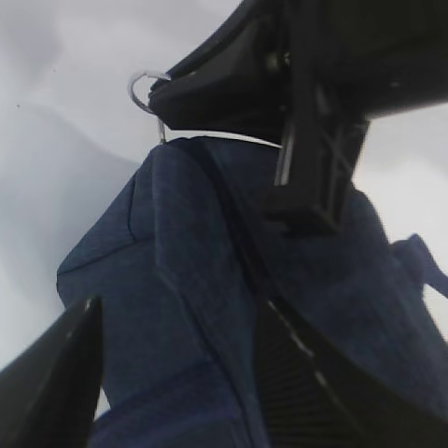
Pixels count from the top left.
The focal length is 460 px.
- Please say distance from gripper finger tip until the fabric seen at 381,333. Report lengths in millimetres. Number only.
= 71
